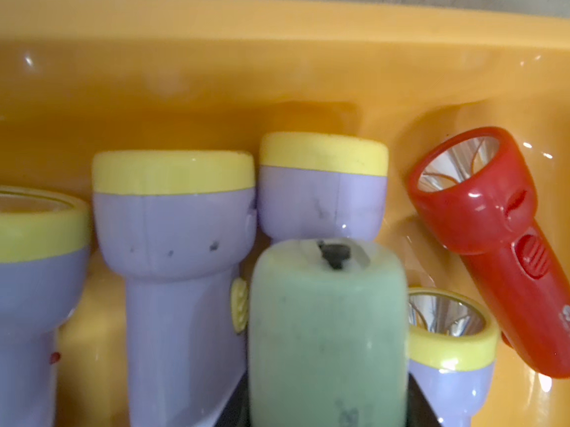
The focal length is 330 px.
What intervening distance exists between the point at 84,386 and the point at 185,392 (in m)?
0.056

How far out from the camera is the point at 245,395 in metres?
0.085

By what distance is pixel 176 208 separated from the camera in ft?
0.303

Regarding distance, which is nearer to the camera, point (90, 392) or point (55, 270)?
point (55, 270)

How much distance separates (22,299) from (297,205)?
7.3 centimetres

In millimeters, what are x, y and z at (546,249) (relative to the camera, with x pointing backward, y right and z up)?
(-130, 114, -15)

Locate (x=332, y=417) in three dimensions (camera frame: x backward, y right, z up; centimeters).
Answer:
(-6.6, 1.0, -3.7)

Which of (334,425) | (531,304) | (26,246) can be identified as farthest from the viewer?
(531,304)

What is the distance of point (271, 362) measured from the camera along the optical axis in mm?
72

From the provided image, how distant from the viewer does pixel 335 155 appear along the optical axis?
10.1 cm

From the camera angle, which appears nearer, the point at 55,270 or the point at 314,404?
the point at 314,404

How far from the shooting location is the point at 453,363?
4.53 inches

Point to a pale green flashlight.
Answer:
(325,327)

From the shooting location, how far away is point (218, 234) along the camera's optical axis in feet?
0.322

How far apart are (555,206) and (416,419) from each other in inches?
6.33

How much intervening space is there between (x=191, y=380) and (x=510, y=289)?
0.421ft

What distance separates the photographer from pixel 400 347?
70 mm

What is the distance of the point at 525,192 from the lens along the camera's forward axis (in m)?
0.119
